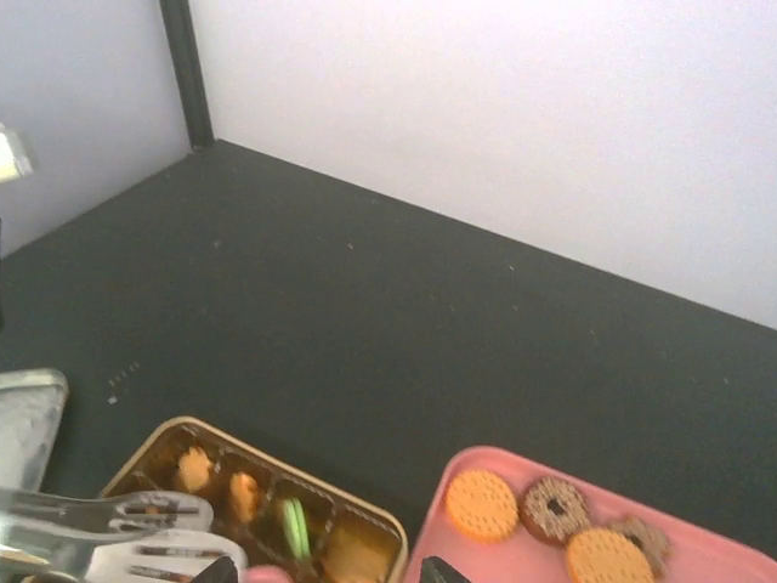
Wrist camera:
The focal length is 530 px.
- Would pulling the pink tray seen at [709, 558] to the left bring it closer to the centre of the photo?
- yes
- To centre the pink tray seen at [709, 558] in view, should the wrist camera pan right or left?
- right
